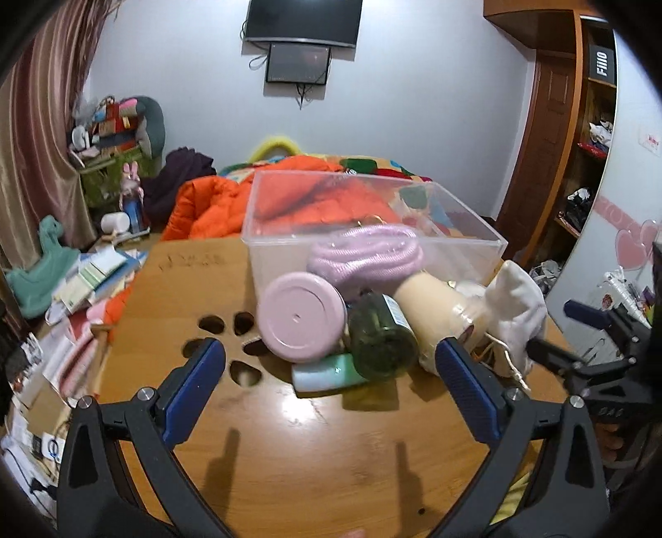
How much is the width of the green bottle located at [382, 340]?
3.8 centimeters

